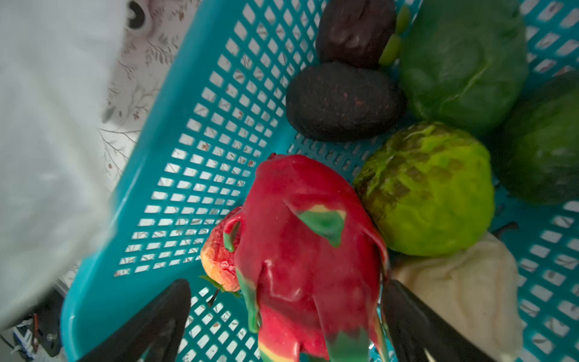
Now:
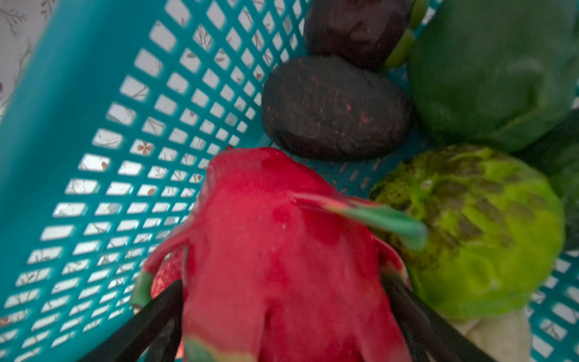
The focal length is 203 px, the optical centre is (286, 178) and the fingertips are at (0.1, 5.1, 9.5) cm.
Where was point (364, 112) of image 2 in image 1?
[357, 97]
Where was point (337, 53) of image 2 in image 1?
[339, 59]
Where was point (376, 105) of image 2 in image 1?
[366, 91]
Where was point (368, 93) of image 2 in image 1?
[360, 83]
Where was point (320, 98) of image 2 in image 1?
[324, 91]
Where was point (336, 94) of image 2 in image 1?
[335, 87]
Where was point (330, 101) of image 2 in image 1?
[332, 92]
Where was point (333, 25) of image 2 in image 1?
[332, 39]
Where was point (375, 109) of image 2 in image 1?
[366, 94]
